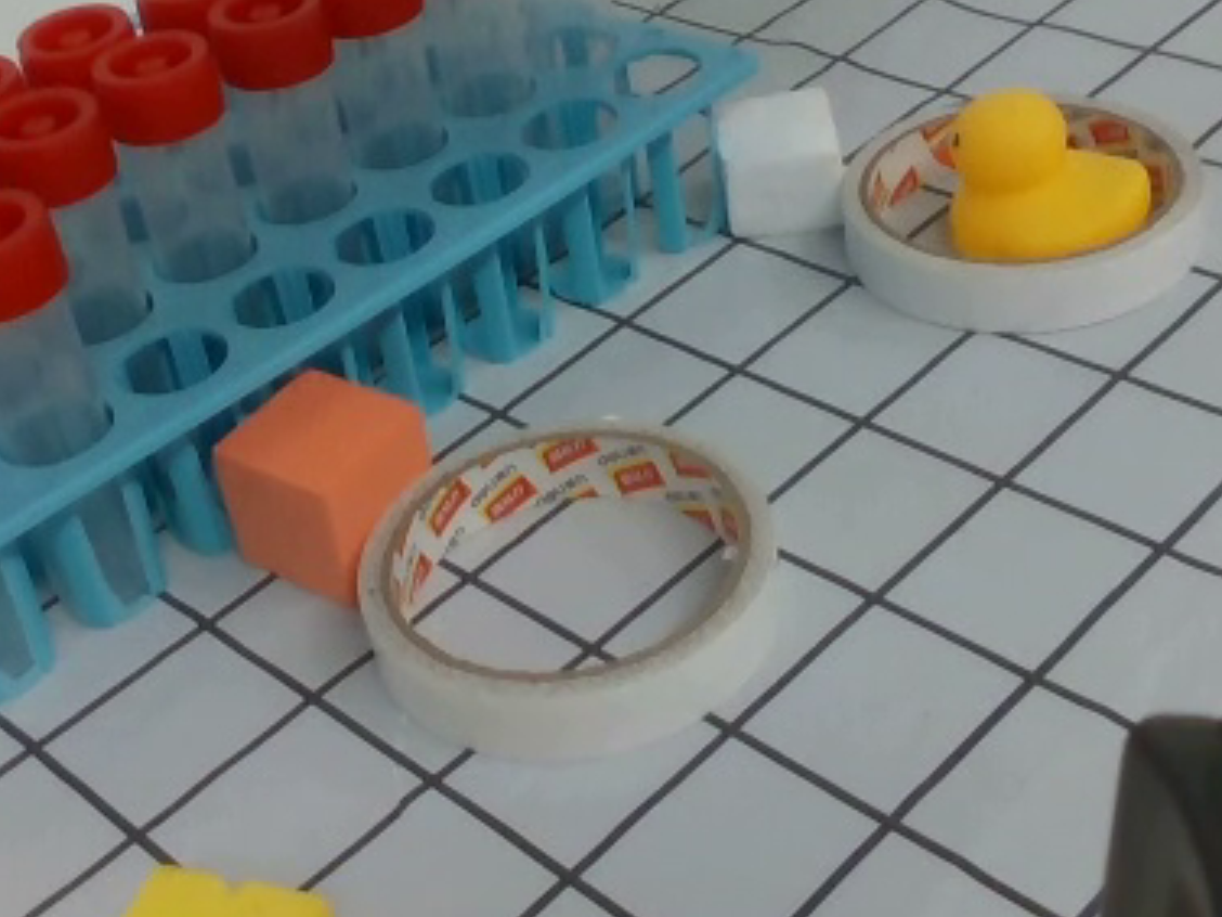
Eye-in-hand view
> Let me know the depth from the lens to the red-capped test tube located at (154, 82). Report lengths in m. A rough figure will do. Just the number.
0.45
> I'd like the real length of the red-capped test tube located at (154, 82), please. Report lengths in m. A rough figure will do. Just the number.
0.06
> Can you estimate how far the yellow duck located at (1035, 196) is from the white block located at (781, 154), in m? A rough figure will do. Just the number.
0.07
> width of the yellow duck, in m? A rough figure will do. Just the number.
0.05
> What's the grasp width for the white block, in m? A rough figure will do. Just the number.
0.03
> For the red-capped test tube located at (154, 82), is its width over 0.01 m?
yes
